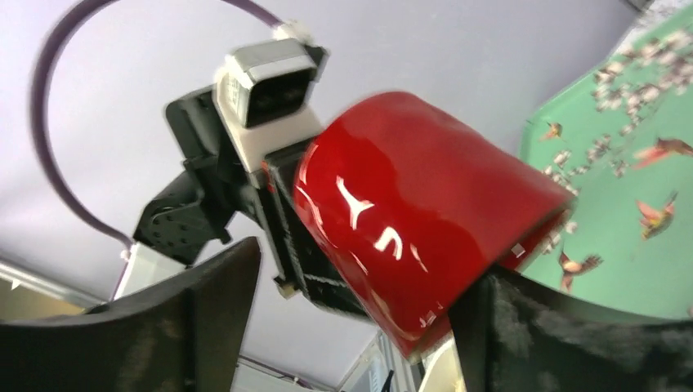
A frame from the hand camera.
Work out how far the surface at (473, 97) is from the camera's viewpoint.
64.2 centimeters
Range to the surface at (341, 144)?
13.4 centimeters
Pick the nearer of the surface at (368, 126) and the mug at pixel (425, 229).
the mug at pixel (425, 229)
